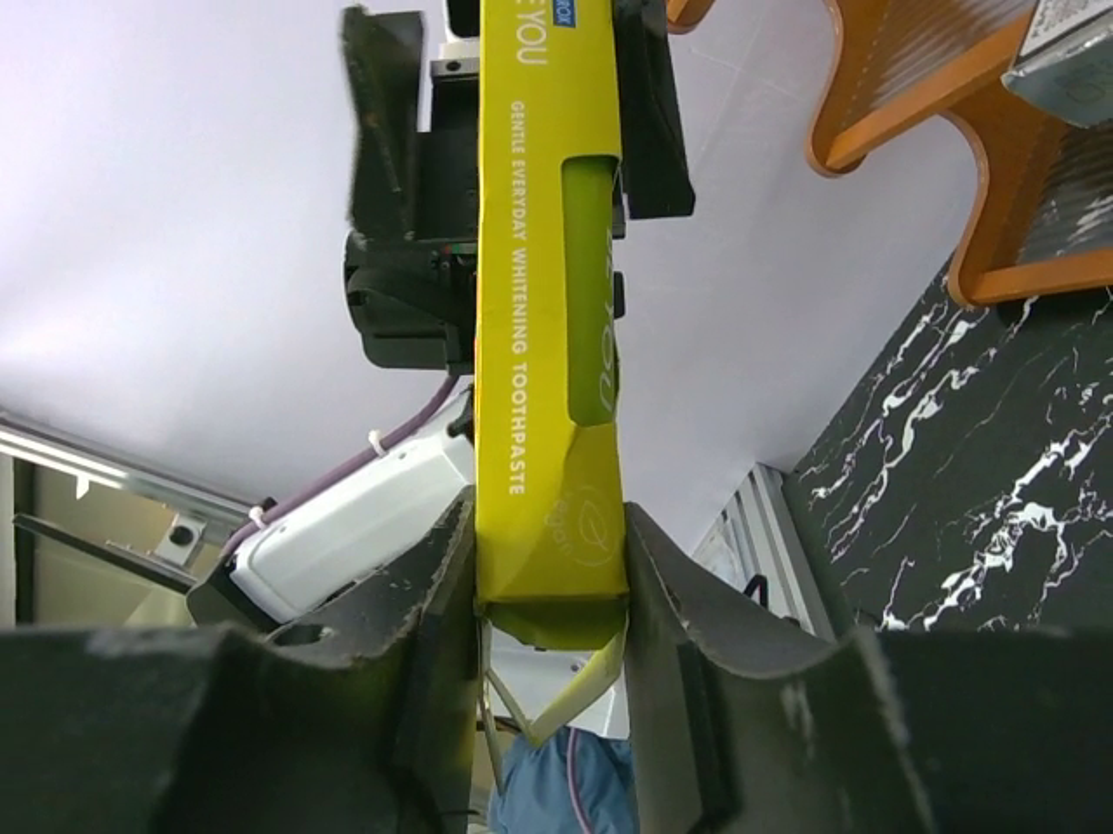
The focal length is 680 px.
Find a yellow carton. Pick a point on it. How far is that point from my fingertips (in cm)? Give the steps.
Where the fingertips would meet: pixel (555, 513), depth ≈ 14.9 cm
Yellow carton: pixel (550, 530), depth ≈ 11.7 cm
Forward = object depth - fingertip depth = 11.7 - 14.9 = -3.2 cm
Right of the fingertips ≈ 0.0 cm
Down from the fingertips ≈ -0.1 cm
Straight-line distance = √(forward² + right² + down²) = √((-3.2)² + 0.0² + (-0.1)²) = 3.2 cm
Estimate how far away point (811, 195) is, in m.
0.59
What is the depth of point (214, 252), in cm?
65.6
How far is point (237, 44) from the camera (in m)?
0.56
